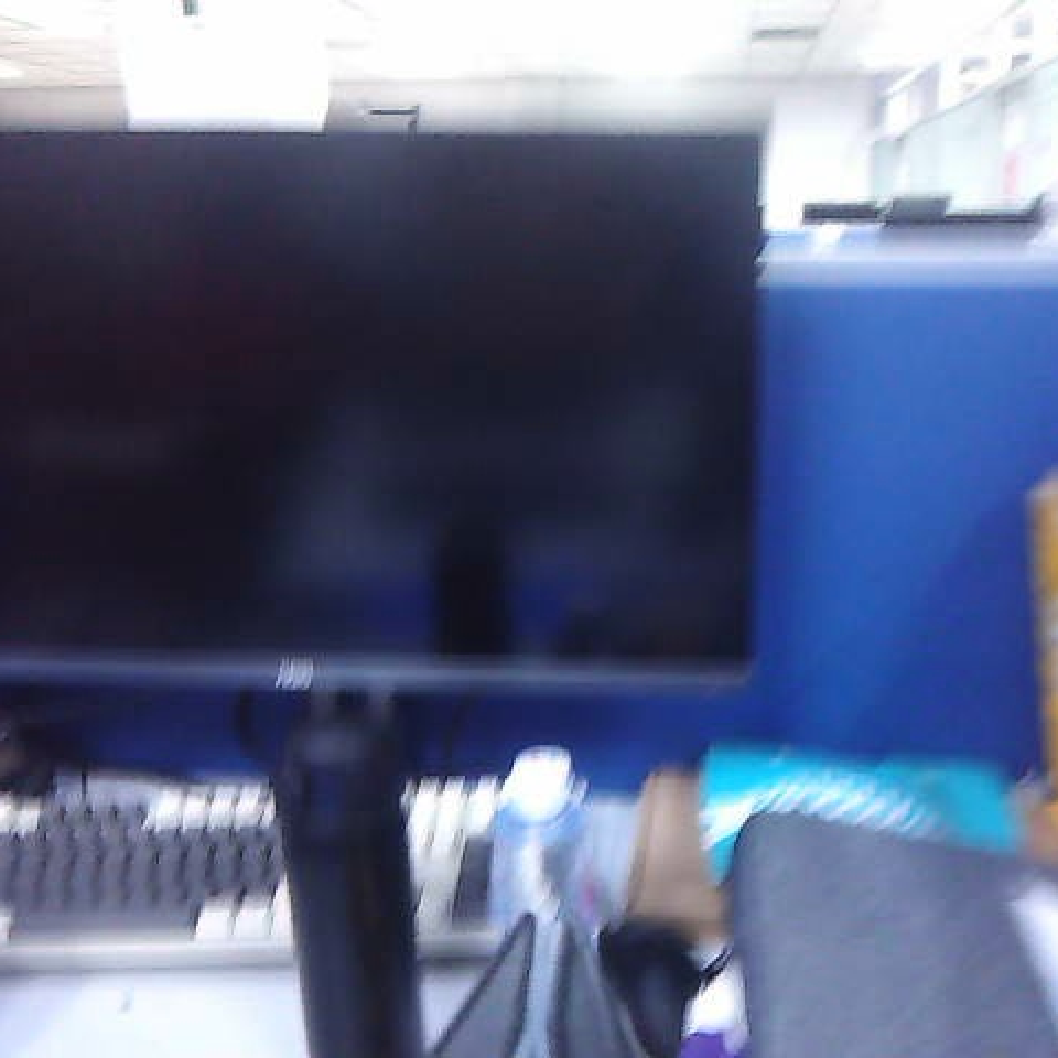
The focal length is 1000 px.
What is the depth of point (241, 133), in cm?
56.9
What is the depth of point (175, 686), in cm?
85.0
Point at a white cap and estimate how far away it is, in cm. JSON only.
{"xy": [536, 787], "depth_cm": 56.5}
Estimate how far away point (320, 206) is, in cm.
57.9
